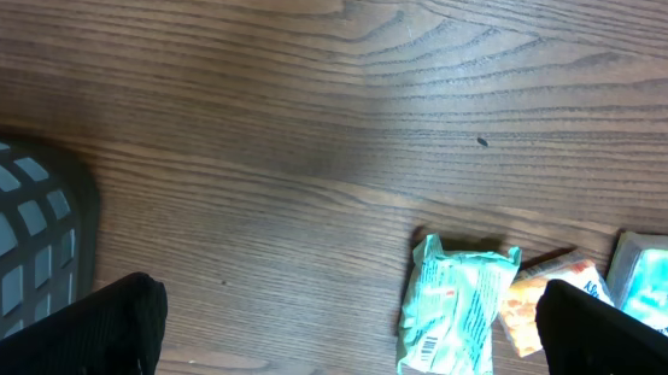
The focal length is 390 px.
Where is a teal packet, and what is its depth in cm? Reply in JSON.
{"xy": [460, 279], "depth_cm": 26.8}
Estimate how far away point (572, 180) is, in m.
0.279
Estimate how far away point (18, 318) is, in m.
0.201
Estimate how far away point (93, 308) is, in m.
0.074
